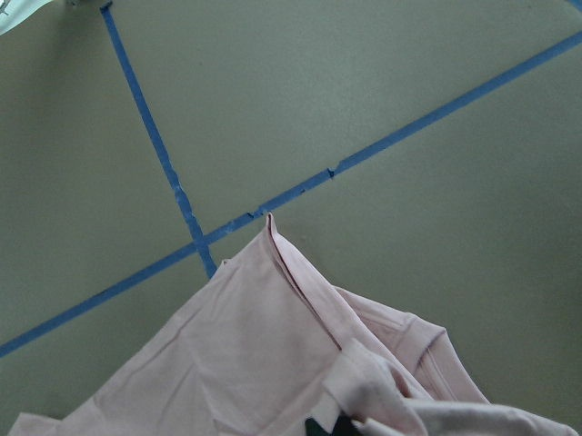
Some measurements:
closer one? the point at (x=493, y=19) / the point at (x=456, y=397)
The point at (x=456, y=397).
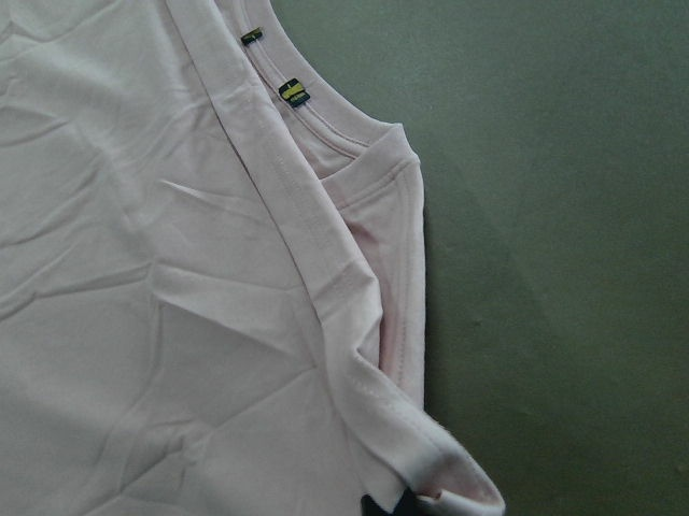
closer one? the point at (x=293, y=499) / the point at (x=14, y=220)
The point at (x=293, y=499).
